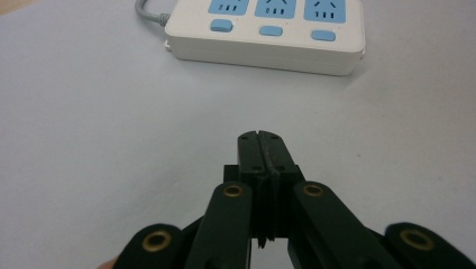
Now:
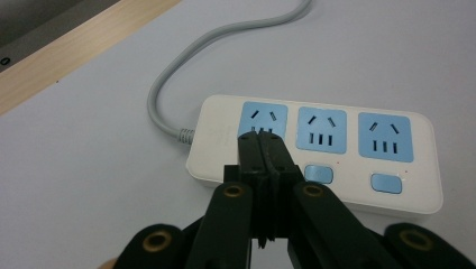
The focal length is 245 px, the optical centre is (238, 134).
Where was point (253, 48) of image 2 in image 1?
out of view
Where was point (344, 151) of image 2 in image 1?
[292, 17]
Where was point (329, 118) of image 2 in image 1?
out of view
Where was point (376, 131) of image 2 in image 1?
[318, 6]
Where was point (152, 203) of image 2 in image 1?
[133, 72]
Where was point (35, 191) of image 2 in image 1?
[27, 66]
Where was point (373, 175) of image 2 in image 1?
[313, 31]
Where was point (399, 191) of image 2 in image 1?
[332, 39]
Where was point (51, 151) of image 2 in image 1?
[44, 40]
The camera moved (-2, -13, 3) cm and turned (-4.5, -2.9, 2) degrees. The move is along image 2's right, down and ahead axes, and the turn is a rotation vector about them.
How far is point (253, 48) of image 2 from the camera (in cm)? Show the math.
In image 1: out of view, so can't triangulate
Estimated depth: about 25.4 cm
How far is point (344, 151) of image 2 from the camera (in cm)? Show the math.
In image 1: (292, 17)
Lens distortion: small
Without the rotation = (292, 17) rotated by (4.5, 2.9, -2) degrees = (303, -11)
Disparity in y = -11 - 151 = -162 px
Pixels from centre = -11 - 134 = -145 px
Depth = (focal length * move down - pixels from centre * move ahead) / disparity = (245 * (-13) - (-145) * 3) / (-162) = (-3185 - (-435)) / (-162) = -2750 / (-162) = 17.0 cm
